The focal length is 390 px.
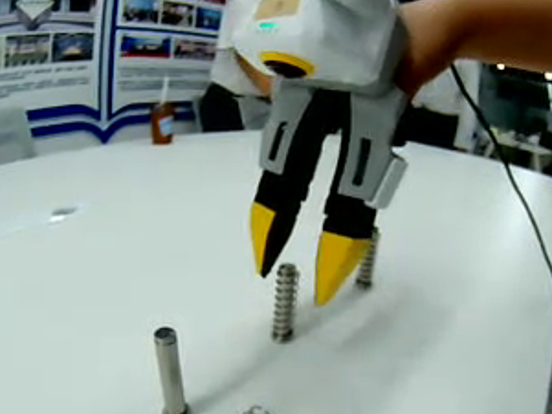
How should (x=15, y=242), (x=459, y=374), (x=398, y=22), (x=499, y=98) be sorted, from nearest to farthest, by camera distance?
(x=398, y=22)
(x=459, y=374)
(x=15, y=242)
(x=499, y=98)

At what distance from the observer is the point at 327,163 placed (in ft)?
3.113

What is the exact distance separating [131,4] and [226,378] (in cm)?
253.5

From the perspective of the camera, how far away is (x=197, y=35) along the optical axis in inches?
102.40

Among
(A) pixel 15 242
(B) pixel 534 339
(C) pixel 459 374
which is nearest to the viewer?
(C) pixel 459 374

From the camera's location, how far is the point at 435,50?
205 mm

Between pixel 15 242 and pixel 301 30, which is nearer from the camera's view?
pixel 301 30

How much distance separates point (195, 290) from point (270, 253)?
11.1 centimetres

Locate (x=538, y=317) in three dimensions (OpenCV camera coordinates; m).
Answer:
(0.258, 0.101, 0.308)

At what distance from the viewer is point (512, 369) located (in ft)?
0.776

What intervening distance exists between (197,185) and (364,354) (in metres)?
0.475

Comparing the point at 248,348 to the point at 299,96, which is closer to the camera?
the point at 299,96

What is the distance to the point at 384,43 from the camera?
17.4cm

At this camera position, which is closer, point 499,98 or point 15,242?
point 15,242

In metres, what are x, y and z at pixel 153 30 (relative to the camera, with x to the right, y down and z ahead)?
(-0.814, -1.199, 2.321)

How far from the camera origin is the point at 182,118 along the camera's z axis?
8.914 ft

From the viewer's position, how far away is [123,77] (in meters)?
2.278

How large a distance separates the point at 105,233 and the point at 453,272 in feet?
1.346

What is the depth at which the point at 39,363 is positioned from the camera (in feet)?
0.703

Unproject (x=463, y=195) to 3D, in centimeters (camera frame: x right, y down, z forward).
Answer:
(40.1, -3.5, 77.0)

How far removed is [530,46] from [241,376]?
288 mm

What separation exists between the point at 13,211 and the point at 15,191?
0.454 feet

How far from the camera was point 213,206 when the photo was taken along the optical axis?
0.558 meters
